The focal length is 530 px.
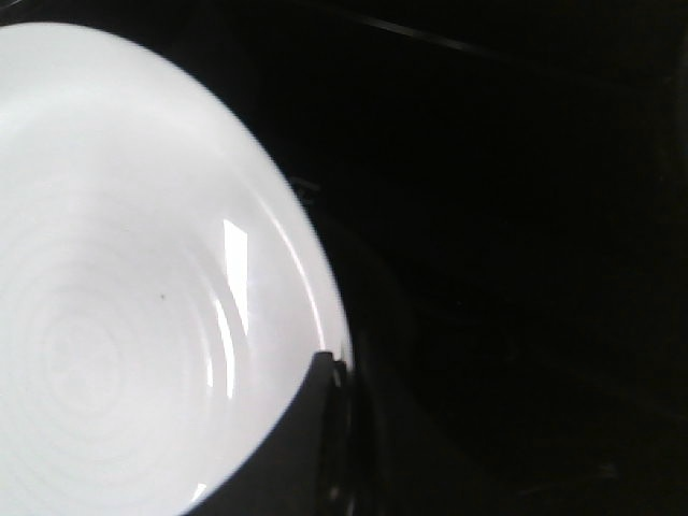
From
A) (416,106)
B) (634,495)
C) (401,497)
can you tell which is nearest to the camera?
(401,497)

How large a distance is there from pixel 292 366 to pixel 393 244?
7.7 cm

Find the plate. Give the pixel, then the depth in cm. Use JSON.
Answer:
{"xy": [109, 321], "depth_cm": 13.9}

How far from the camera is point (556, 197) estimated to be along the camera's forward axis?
7.19 inches

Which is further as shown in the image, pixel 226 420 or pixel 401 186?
pixel 401 186

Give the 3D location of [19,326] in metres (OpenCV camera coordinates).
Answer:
(-0.086, 0.022, 0.143)

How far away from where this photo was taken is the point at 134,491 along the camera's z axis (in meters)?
0.14

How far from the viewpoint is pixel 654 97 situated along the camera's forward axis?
180 millimetres

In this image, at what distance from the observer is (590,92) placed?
18.6 centimetres

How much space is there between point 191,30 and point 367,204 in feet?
0.36

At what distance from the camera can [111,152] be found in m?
0.14

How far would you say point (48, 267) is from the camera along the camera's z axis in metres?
0.14

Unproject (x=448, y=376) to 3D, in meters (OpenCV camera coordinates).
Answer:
(0.037, 0.044, 0.179)

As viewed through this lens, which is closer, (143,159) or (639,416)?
(143,159)

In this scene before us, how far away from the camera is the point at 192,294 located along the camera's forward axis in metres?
0.14

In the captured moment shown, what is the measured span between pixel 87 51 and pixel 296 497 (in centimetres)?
12.1

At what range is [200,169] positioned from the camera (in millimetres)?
135
